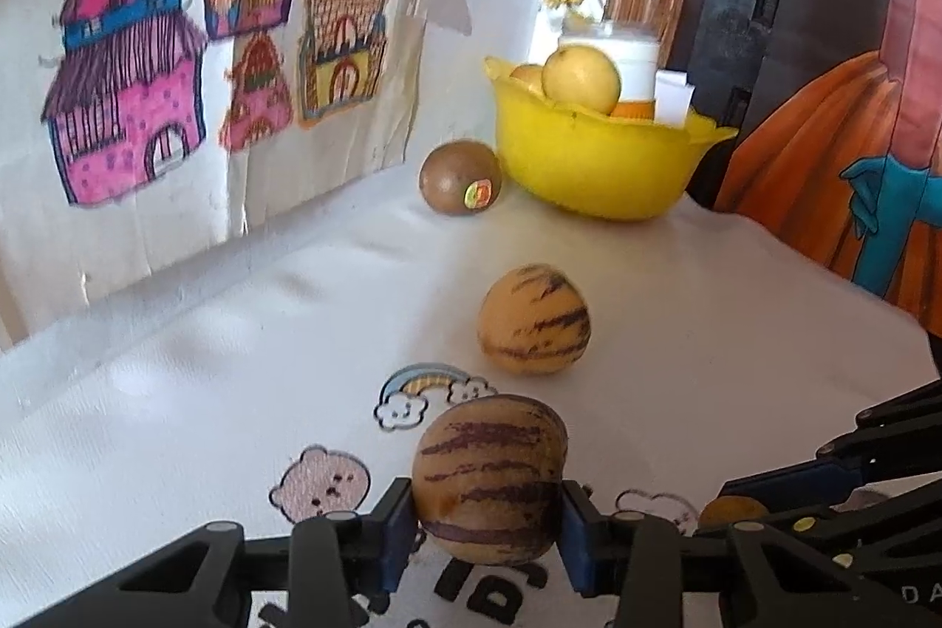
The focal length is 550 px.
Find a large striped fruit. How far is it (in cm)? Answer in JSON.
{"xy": [489, 462], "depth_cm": 13.4}
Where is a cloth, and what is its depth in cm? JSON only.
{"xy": [731, 356], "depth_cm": 31.6}
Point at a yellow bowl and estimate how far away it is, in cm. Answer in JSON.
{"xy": [620, 169], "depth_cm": 38.1}
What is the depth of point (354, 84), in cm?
29.6
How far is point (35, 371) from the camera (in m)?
0.178
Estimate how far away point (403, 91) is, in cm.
35.2
